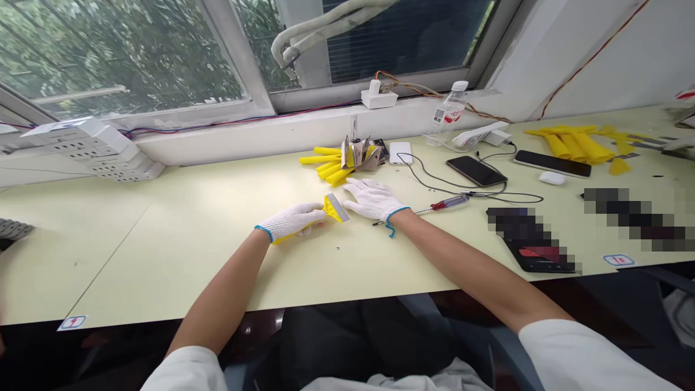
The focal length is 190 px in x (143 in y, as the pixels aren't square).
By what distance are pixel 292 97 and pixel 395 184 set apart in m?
0.499

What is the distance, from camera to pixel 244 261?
32.0cm

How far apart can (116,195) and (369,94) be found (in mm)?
953

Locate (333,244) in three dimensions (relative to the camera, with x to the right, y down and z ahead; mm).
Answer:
(-32, 141, 419)

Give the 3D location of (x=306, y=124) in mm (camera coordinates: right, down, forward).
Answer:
(-132, -297, 599)

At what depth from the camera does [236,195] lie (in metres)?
0.643

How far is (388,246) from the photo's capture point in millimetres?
417

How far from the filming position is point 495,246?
41.5cm

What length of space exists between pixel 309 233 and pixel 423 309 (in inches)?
17.29

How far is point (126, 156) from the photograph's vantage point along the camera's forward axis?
1.724 ft

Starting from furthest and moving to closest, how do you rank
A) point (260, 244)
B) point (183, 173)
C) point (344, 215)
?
point (183, 173) → point (344, 215) → point (260, 244)

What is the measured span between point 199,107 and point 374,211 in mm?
680

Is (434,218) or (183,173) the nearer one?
(434,218)

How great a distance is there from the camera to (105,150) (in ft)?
1.570

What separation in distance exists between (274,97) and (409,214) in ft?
2.046

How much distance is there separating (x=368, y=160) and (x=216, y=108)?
0.536m

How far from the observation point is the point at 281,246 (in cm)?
41.6

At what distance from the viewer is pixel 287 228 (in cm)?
36.2

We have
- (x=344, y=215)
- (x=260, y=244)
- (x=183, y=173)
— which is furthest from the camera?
(x=183, y=173)

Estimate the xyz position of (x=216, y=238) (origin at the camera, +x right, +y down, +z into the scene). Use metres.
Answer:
(-0.387, 0.167, 0.534)

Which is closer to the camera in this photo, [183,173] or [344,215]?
[344,215]

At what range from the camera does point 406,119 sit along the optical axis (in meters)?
0.667
